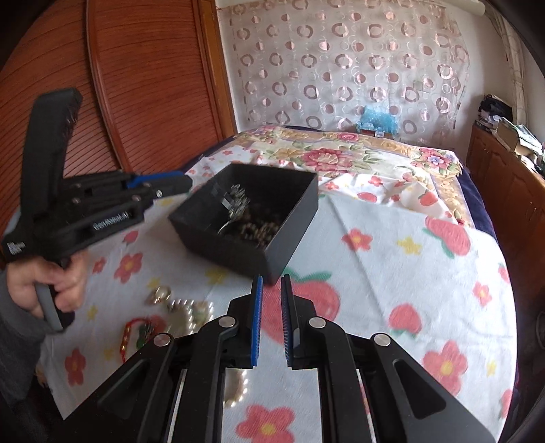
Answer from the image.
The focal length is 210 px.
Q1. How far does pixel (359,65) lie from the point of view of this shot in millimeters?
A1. about 1297 mm

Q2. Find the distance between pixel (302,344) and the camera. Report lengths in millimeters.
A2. about 73 mm

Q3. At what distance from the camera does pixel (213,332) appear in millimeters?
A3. about 72 mm

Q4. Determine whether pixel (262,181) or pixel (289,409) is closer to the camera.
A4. pixel (289,409)

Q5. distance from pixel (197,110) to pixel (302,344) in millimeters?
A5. about 1321 mm

